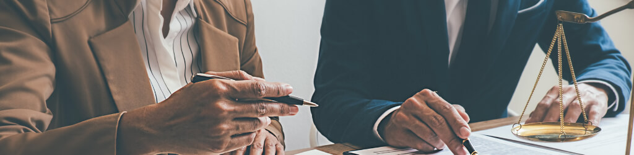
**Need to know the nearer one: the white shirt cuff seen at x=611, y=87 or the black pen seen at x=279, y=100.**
black pen

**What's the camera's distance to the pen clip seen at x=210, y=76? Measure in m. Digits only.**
0.598

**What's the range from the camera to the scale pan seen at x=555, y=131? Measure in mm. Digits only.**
694

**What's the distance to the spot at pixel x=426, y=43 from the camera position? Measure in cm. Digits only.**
88.4

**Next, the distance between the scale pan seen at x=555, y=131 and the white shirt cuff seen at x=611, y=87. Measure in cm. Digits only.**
21.5

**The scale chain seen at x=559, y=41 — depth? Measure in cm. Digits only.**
69.2

